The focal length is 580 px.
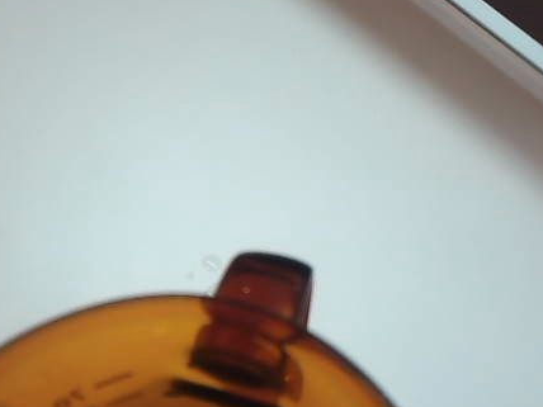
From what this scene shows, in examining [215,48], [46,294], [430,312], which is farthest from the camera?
[215,48]

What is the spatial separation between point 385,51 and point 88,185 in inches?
9.32

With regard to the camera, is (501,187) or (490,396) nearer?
(490,396)

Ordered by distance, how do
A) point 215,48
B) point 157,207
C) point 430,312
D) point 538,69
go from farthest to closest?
point 538,69
point 215,48
point 430,312
point 157,207

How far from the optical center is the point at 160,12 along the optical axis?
0.359 metres

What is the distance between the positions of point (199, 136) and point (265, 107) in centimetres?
5.0

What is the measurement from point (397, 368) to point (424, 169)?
13.4 cm

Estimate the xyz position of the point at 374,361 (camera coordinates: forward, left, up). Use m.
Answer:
(0.278, -0.050, -0.077)

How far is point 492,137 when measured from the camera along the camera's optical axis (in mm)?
401

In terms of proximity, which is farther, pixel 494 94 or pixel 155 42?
pixel 494 94

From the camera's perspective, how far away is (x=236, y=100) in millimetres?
340

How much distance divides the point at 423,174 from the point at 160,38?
7.04 inches

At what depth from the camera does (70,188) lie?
0.897 ft

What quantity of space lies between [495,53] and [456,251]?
19.9 centimetres

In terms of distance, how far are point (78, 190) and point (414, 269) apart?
181 mm

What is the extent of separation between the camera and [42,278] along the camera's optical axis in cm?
24.6

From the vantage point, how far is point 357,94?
0.378 metres

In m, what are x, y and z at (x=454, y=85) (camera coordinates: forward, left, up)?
(0.418, -0.130, 0.083)

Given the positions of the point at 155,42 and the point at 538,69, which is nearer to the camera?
the point at 155,42

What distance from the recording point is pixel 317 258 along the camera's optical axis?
0.300m

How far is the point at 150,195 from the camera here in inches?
11.26

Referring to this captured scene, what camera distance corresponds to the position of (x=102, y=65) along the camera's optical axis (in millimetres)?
321

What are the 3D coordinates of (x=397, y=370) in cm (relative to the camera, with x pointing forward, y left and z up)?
(28.0, -6.2, -8.2)
